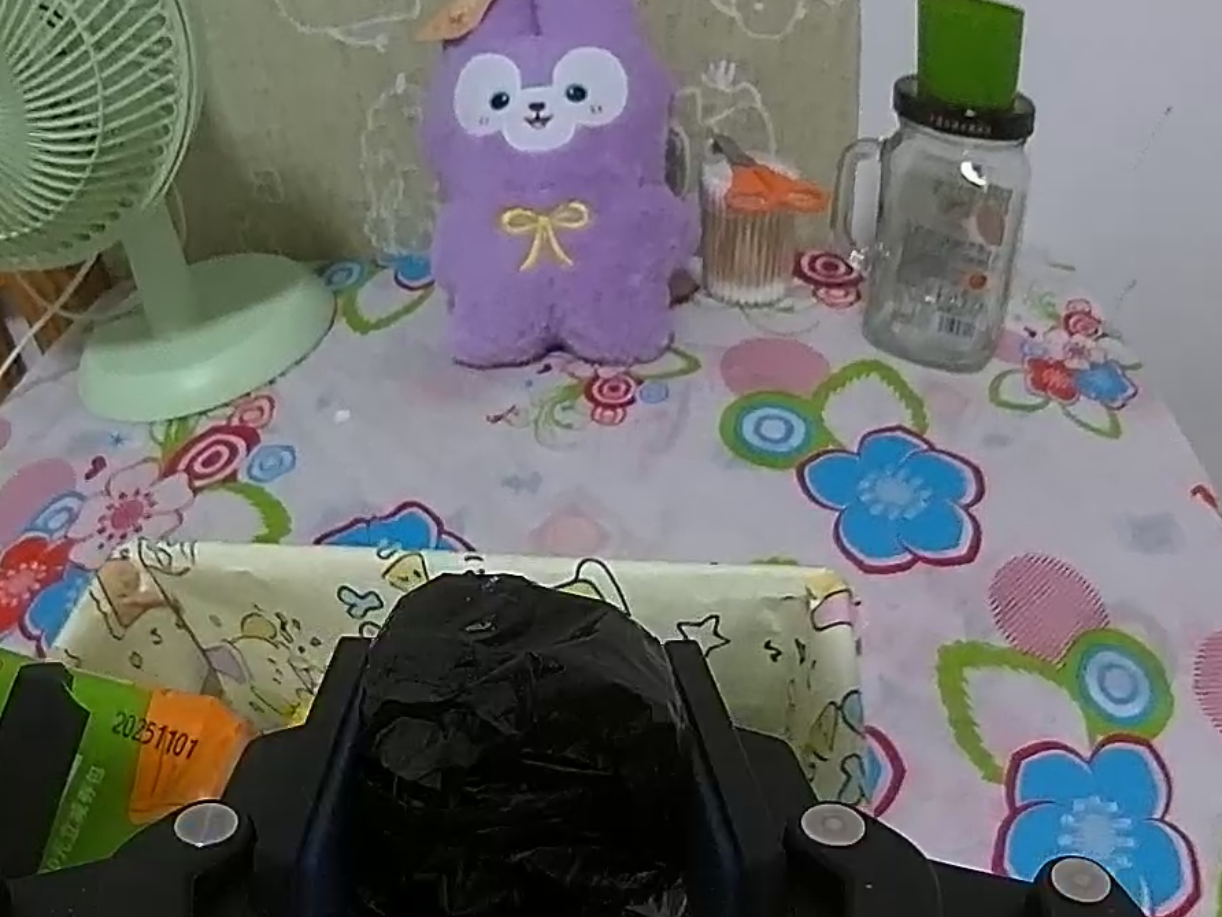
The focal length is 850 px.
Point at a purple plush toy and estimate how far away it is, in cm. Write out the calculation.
Location: (565, 232)
Edges: (436, 179), (664, 162)
Size in pixels = √((664 - 436)² + (179 - 162)²) = 229 px
Actual size ≈ 12.0 cm
Distance = focal length · actual size / size in pixels = 850 · 12.0 / 229 = 44.5 cm
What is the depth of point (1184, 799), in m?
0.202
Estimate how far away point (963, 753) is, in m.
0.240
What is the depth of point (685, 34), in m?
0.452
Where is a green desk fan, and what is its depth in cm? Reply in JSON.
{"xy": [10, 96], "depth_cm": 29.2}
